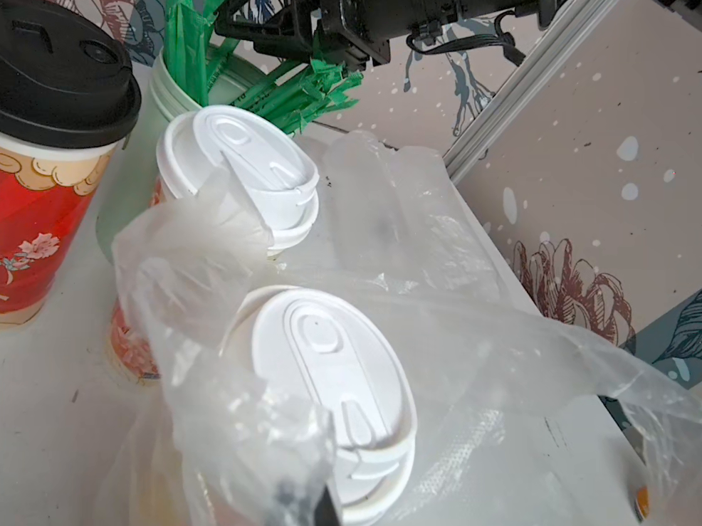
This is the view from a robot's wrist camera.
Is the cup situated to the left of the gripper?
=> Yes
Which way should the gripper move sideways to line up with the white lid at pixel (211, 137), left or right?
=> Left
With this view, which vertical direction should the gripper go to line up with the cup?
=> Up
